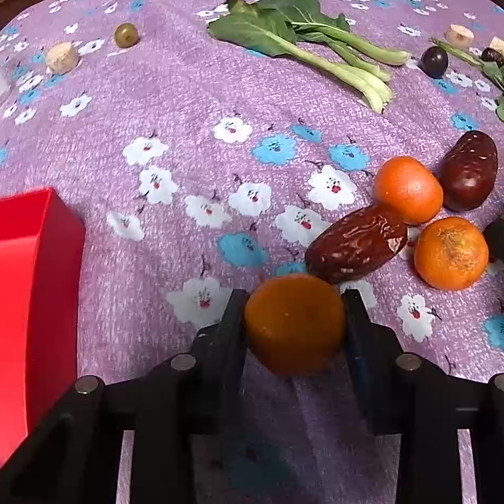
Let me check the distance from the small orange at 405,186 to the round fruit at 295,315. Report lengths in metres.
0.073 metres.
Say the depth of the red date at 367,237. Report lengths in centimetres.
12.6 centimetres.
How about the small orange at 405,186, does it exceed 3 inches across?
No.
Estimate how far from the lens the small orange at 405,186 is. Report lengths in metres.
0.136 metres.
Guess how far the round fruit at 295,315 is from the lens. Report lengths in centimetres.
10.0 centimetres.
